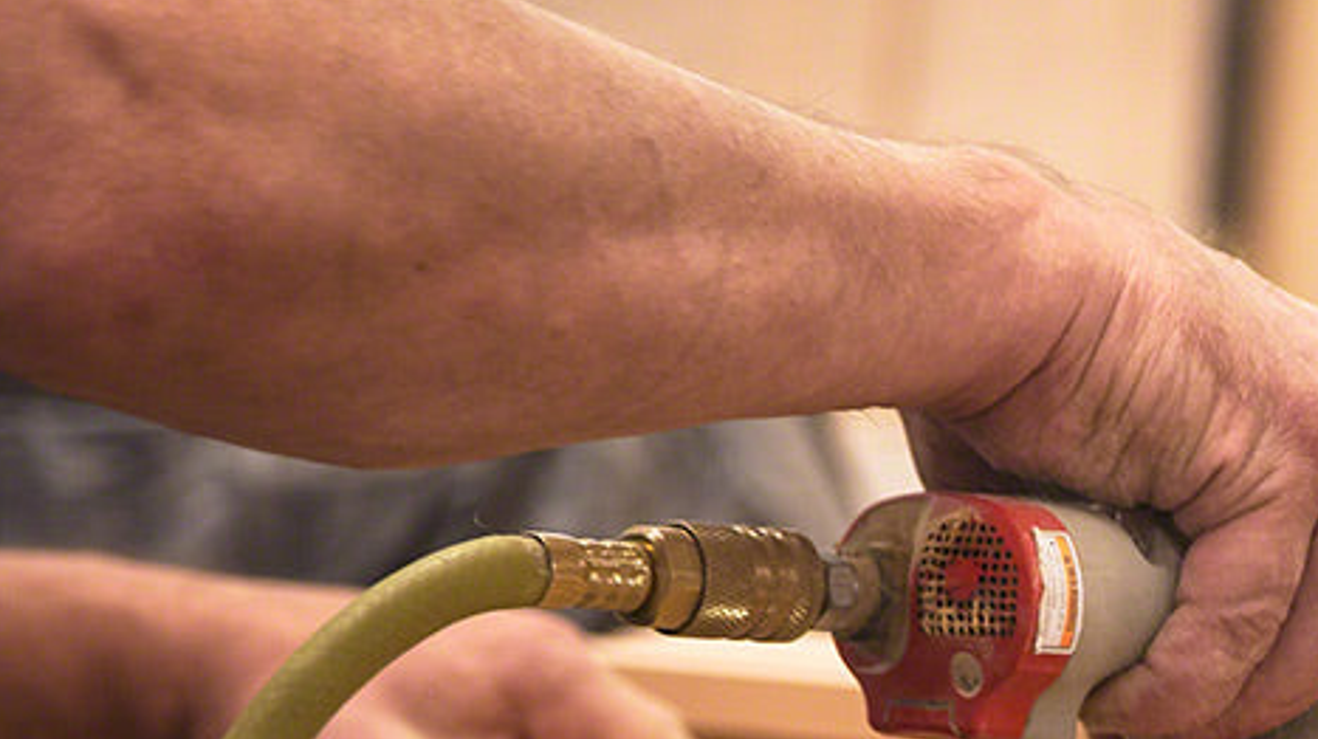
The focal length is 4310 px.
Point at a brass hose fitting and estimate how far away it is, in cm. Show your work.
Location: (704, 579)
Edge pixels: (551, 568), (865, 593)
Apparent span = √((865 - 551)² + (593 - 568)²) = 315 px
Physical span ≈ 7.1 cm
Distance from the camera = focal length · physical span / apparent span = 4310 · 7.1 / 315 = 97.1 cm
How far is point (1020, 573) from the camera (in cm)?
96.1
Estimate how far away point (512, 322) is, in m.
0.907
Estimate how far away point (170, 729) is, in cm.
127.7
